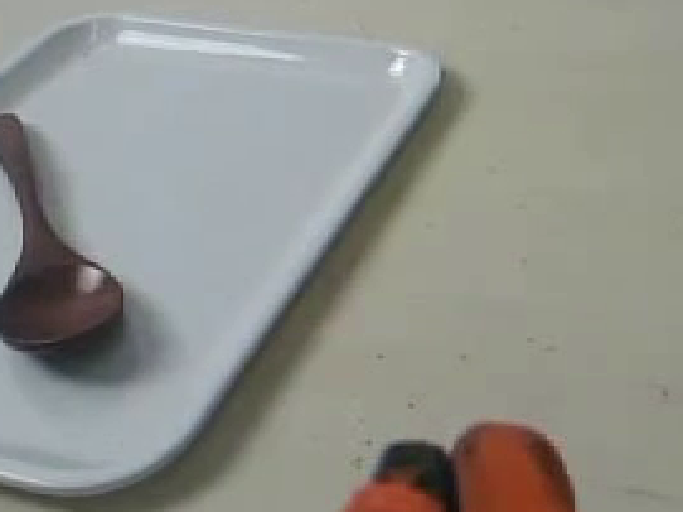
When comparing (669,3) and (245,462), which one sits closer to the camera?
(245,462)

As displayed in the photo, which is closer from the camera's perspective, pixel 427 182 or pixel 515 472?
pixel 515 472

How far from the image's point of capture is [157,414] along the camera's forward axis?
1.273ft

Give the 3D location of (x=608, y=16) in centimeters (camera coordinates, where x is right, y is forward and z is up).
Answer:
(12.1, 55.1, 10.9)

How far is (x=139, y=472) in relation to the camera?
1.190 feet

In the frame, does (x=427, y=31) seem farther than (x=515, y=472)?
Yes

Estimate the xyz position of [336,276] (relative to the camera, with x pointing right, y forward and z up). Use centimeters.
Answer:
(-0.2, 43.1, -0.7)

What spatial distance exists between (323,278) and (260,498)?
96 millimetres

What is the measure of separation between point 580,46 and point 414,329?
19.1 cm

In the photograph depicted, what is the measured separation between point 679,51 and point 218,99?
0.20 meters

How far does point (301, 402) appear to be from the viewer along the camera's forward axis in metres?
0.39

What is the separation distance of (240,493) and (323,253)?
0.351ft

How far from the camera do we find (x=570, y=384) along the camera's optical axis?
1.229ft

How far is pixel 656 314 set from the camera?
0.39 m

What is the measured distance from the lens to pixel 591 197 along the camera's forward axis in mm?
447

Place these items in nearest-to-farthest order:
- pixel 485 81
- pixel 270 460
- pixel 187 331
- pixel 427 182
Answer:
1. pixel 270 460
2. pixel 187 331
3. pixel 427 182
4. pixel 485 81

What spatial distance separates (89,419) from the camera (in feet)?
1.28

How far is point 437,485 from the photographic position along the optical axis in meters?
0.11

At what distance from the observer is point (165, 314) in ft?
1.40

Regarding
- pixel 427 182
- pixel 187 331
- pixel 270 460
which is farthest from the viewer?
pixel 427 182

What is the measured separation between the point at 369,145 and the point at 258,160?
0.04 meters

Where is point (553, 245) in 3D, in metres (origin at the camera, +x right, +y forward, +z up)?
(0.074, 0.428, 0.003)

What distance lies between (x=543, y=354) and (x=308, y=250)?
0.10m
